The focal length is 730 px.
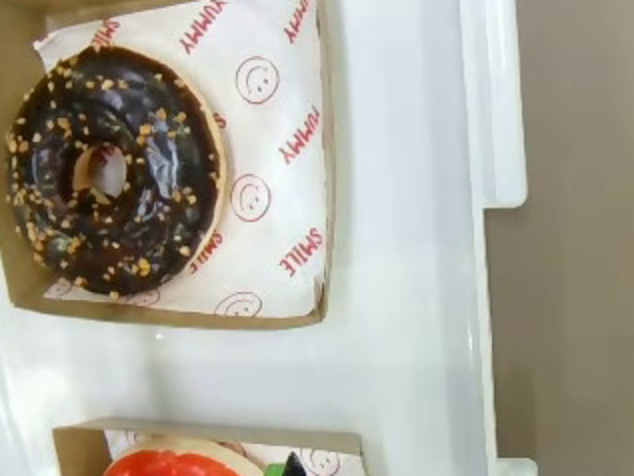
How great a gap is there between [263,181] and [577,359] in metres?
0.140

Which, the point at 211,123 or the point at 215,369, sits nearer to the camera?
the point at 211,123

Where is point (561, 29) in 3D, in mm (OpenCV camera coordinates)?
(86, -76, 243)

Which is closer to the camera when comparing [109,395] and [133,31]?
[133,31]

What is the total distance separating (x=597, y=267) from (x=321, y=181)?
0.357ft

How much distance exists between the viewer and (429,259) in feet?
0.864

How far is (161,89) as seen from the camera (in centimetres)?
26.0

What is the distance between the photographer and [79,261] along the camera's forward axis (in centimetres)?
27.3

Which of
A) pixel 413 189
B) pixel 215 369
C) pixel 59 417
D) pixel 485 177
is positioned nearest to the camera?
pixel 485 177

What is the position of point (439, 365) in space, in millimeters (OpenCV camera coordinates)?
(46, 49, 271)

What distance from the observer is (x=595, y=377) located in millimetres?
266

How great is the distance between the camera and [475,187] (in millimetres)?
239

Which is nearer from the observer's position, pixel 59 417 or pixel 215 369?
pixel 215 369

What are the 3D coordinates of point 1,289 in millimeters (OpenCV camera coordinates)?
(-152, 23, 325)

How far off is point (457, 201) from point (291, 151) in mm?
65

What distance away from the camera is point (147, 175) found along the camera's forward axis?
26.3 cm

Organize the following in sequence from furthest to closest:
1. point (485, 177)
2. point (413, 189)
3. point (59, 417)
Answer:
point (59, 417), point (413, 189), point (485, 177)

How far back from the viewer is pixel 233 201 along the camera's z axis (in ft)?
0.912

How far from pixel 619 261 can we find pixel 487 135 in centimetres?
7.5

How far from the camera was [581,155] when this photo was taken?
0.250m

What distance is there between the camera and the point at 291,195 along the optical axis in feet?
0.894

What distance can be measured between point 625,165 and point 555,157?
0.026 metres

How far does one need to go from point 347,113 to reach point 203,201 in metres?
0.061
